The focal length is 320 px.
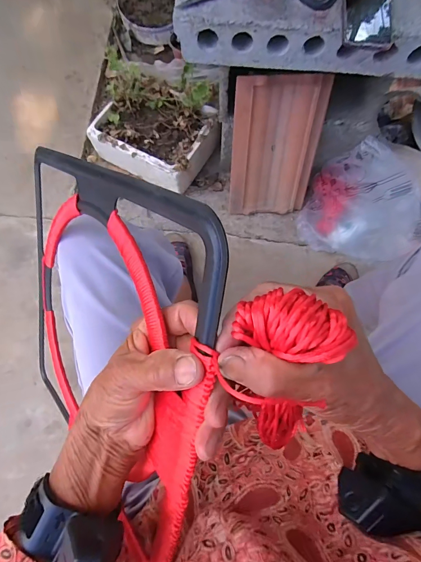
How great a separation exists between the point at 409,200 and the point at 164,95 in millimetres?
688

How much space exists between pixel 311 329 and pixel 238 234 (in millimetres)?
755

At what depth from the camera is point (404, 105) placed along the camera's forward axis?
1014 millimetres

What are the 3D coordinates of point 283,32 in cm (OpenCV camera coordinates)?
(12.4, -42.4, 54.1)

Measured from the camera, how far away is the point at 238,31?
54.2cm

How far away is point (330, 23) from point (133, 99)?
552 millimetres

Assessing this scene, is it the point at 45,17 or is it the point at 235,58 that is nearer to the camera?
the point at 235,58

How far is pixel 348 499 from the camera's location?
21.9 centimetres

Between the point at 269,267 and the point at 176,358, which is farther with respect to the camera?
the point at 269,267

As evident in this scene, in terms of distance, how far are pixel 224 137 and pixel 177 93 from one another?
206 mm

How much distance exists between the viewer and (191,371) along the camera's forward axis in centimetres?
17.7

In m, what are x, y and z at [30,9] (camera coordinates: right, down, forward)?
(-0.621, -0.938, 1.096)

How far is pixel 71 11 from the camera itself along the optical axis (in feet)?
3.588

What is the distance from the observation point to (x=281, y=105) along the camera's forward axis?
2.319 ft

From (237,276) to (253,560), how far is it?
0.651 m

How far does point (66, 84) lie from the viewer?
999mm

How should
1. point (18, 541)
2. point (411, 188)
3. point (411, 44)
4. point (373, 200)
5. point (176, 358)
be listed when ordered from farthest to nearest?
1. point (373, 200)
2. point (411, 188)
3. point (411, 44)
4. point (18, 541)
5. point (176, 358)

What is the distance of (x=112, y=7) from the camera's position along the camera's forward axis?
1.092 meters

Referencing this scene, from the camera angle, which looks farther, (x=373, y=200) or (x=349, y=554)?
(x=373, y=200)

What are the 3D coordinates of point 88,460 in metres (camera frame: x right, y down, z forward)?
(-0.087, 0.128, 0.226)

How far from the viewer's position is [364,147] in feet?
2.332

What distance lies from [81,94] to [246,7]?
662 mm

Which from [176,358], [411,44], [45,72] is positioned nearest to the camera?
[176,358]
